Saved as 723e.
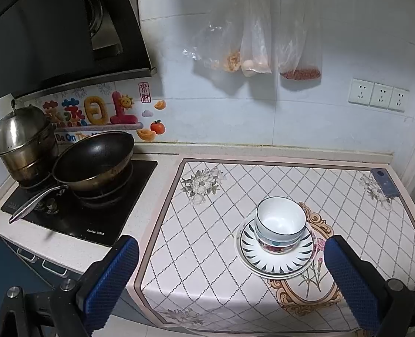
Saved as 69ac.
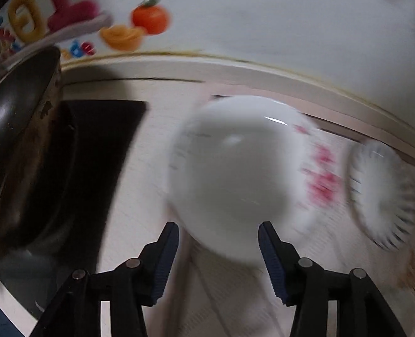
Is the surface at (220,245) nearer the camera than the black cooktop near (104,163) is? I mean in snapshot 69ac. yes
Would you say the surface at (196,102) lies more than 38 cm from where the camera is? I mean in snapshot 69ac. no
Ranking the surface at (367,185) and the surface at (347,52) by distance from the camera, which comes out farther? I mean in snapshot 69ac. the surface at (367,185)
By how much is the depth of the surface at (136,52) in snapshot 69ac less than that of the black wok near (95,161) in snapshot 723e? 47.9 cm
